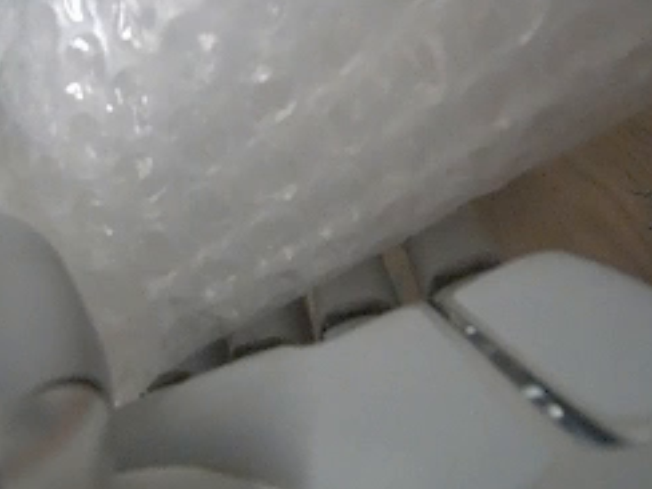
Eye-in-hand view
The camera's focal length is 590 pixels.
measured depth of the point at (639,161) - 39.8 cm
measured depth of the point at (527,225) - 47.7 cm
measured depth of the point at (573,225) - 42.0 cm
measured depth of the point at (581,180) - 44.9 cm
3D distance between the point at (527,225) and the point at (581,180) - 4.6 cm
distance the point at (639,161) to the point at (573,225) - 4.9 cm
